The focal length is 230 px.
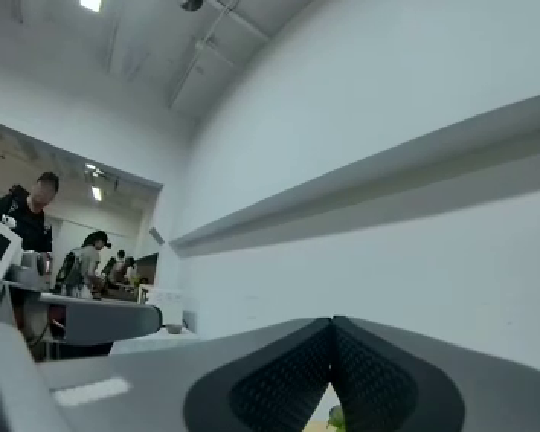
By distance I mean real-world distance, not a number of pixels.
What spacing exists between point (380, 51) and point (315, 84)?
325 mm

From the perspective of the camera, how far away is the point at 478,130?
0.356 metres

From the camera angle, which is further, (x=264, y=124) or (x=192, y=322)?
(x=192, y=322)

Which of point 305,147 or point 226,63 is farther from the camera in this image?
point 226,63

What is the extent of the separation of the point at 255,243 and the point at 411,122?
948 millimetres

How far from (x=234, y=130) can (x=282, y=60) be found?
56.2 cm

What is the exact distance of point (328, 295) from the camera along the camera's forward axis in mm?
744

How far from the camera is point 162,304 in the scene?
61.26 inches

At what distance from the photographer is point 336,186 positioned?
752mm

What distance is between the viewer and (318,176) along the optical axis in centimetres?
69.6

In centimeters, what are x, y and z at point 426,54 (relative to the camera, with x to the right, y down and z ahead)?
(40.9, -45.9, 45.3)

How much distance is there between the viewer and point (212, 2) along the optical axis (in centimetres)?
134.9

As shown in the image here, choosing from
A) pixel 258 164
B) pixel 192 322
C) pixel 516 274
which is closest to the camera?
pixel 516 274

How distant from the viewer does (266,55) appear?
1.570 metres

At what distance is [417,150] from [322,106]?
432mm

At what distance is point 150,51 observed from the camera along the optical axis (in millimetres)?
2153

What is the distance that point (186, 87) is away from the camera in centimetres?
238.0

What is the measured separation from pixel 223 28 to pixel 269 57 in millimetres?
565

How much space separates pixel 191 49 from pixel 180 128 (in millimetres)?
992

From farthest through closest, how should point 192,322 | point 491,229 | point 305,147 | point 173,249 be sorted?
point 173,249 > point 192,322 > point 305,147 > point 491,229

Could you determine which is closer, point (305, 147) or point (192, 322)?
point (305, 147)

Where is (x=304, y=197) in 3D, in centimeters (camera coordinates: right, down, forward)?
(13.0, -7.1, 87.9)

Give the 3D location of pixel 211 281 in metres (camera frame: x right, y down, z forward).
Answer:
(-0.416, 0.452, 1.617)
